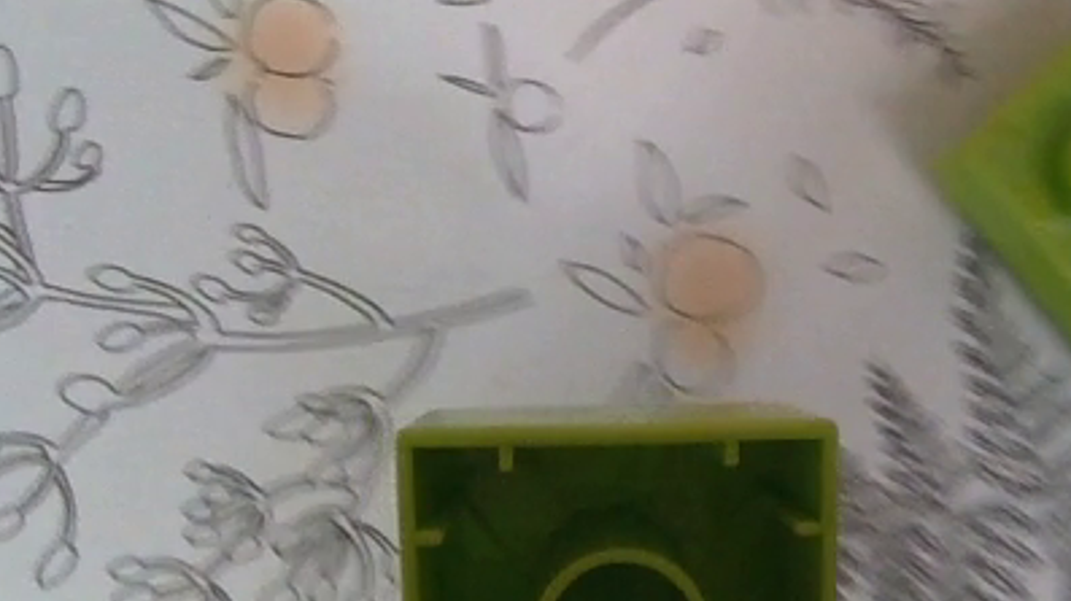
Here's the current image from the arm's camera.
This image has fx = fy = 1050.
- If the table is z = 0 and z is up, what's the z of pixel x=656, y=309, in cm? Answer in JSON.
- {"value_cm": 0.0}
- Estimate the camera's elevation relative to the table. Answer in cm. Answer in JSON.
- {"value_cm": 12.7}
